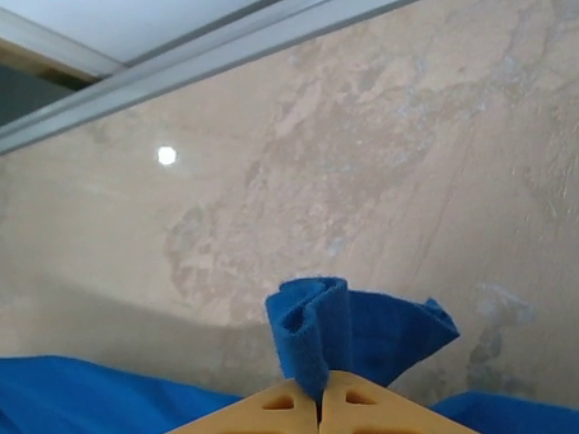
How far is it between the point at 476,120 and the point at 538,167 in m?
0.046

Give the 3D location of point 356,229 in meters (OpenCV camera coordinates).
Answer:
(0.043, 0.008, 0.319)

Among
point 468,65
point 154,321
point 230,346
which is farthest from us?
point 154,321

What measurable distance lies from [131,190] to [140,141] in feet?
0.156

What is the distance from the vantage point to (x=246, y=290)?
0.371m

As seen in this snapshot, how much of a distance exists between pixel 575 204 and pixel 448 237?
68 mm

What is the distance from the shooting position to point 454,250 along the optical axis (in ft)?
0.901

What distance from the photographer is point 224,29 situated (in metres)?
0.452

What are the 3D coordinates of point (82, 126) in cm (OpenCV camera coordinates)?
(-23.0, -10.0, 57.0)

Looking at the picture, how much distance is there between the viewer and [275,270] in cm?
35.6

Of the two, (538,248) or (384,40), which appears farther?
(384,40)

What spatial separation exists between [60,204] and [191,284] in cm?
24.9

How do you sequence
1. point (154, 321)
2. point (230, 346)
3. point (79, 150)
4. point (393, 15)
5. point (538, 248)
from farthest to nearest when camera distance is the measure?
point (79, 150)
point (154, 321)
point (230, 346)
point (393, 15)
point (538, 248)

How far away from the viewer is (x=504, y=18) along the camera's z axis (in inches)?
10.93

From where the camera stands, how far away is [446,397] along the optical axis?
26.4 cm

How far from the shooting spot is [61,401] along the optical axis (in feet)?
1.372

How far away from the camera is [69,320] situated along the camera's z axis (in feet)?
1.709

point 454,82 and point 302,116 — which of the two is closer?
point 454,82

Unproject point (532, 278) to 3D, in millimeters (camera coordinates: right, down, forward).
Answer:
(123, 31, 246)

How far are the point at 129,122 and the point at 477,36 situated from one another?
0.351m

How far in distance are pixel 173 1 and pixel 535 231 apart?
41.8 cm

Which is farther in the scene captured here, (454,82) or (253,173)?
(253,173)

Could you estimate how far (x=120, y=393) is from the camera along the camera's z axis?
391mm
